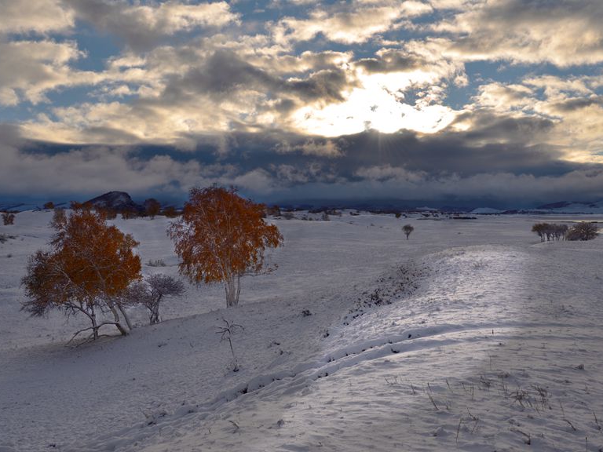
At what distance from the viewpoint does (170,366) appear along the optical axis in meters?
19.8

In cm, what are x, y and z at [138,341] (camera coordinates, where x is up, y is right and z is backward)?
(-717, -1006, -2525)

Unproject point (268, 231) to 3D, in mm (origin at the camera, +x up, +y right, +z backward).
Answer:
(-500, -2606, -32581)

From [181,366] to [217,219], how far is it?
13.7 meters

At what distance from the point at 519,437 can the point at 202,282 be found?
4032cm

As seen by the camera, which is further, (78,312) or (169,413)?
(78,312)

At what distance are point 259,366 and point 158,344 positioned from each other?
31.1 ft

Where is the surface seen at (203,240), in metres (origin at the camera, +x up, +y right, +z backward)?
(-1.12, -7.36, -30.74)

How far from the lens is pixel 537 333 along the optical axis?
46.0 feet

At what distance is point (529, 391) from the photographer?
9273mm

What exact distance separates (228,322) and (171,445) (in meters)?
15.4

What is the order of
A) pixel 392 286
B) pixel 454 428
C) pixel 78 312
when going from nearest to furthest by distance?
1. pixel 454 428
2. pixel 392 286
3. pixel 78 312

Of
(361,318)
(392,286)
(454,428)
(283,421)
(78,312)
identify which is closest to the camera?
(454,428)

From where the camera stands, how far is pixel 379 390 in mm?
10229

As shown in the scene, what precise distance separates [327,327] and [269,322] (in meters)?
5.09

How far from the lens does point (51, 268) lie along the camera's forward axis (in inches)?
1021

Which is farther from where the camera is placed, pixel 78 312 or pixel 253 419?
pixel 78 312

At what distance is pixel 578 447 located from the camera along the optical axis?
6.99m

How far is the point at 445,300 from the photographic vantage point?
19813 mm

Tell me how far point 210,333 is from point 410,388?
16459mm

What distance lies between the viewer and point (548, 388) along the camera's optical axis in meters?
9.48

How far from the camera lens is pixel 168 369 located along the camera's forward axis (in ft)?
63.2

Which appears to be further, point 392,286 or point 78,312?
point 78,312
